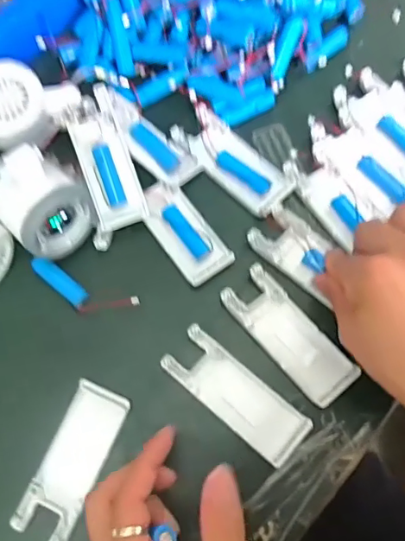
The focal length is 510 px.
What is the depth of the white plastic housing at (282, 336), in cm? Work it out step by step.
Edge pixels: (226, 287), (334, 400)
Real span ~ 11.2 cm
Span in pixels = sqrt((334 - 226)**2 + (400 - 287)**2) = 156 px
Distance = focal length * real span / span in pixels = 510 * 11.2 / 156 = 36.6 cm
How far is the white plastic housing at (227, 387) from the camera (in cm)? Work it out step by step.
Edge pixels: (187, 329), (307, 435)
Real span ~ 11.2 cm
Span in pixels = sqrt((307 - 187)**2 + (435 - 329)**2) = 160 px
Distance = focal length * real span / span in pixels = 510 * 11.2 / 160 = 35.7 cm
